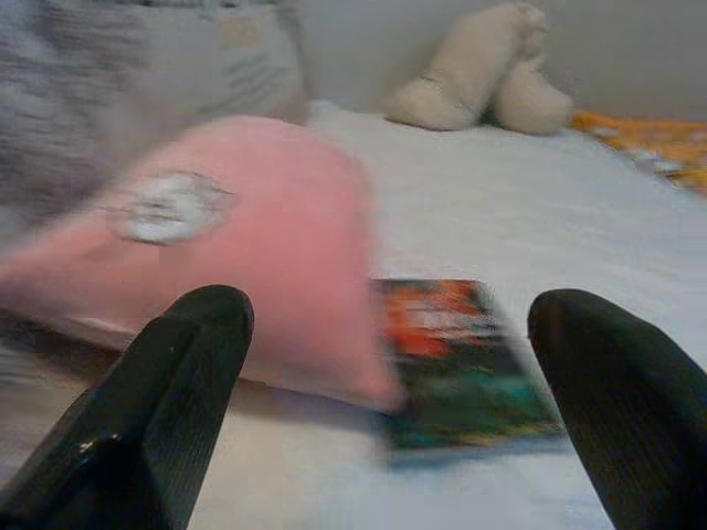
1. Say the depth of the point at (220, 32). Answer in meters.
Its depth is about 0.621m.
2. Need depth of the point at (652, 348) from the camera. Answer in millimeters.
Maybe 70mm.
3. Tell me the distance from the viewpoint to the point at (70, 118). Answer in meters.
That's 0.346m.
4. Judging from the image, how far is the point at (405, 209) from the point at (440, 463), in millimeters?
Best guess: 414mm.
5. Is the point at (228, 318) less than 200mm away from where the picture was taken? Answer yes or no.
yes
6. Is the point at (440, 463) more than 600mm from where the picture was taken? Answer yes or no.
no
